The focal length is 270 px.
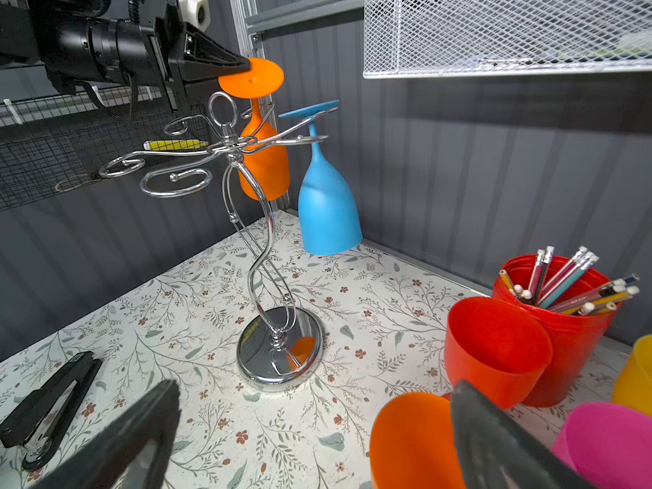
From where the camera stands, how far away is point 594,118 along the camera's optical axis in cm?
35.6

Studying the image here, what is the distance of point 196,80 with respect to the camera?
0.298 m

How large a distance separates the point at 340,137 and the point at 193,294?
474 millimetres

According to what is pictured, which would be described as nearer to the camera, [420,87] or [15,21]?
[15,21]

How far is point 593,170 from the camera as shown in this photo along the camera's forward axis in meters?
0.379

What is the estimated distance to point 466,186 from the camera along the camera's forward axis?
500 mm

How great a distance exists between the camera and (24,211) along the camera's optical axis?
0.488 meters

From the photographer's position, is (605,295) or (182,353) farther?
(182,353)

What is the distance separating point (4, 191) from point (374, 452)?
0.694 metres

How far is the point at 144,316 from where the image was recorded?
557 millimetres

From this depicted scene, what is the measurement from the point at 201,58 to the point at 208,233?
532mm

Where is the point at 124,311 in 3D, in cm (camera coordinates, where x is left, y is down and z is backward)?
(43.3, 13.5, -57.4)

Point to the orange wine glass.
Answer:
(264, 165)

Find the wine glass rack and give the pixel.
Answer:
(272,338)

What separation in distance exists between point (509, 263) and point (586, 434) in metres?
0.184

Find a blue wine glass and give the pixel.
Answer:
(327, 212)

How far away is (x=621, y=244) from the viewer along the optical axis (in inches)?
15.55

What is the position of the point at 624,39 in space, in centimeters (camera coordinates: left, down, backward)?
(-25.4, -16.4, -24.2)

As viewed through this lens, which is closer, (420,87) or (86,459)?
(86,459)

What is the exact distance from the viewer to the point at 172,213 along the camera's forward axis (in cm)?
68.6
